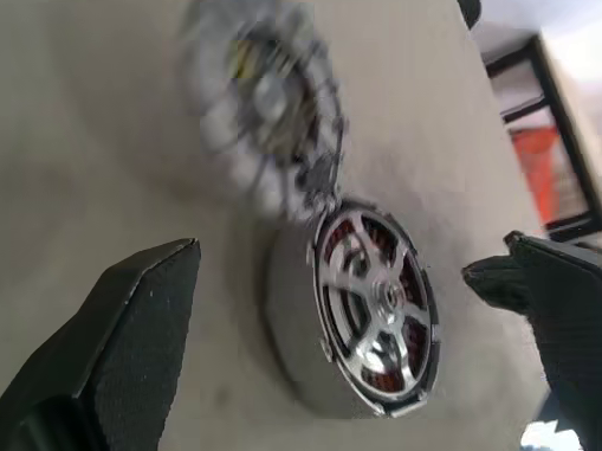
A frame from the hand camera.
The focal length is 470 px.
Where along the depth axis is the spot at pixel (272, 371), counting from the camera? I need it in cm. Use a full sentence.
Relative to the camera, the spot at pixel (272, 371) sits at a depth of 17.9 centimetres.

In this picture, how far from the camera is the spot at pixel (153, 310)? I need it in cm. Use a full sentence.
Judging by eye, the spot at pixel (153, 310) is 7.7 centimetres from the camera.

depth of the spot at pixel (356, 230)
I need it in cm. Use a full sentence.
The spot at pixel (356, 230) sits 20.5 centimetres from the camera.

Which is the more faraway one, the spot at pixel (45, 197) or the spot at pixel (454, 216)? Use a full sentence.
Of the spot at pixel (45, 197) and the spot at pixel (454, 216), the more remote from the camera is the spot at pixel (454, 216).

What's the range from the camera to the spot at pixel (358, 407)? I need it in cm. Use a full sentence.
The range from the camera to the spot at pixel (358, 407) is 17.7 centimetres.

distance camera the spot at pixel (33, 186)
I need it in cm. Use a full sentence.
The spot at pixel (33, 186) appears at a camera distance of 12.9 centimetres.

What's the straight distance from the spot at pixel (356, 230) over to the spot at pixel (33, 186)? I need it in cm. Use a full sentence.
The direct distance between the spot at pixel (356, 230) and the spot at pixel (33, 186) works out to 12.6 centimetres.

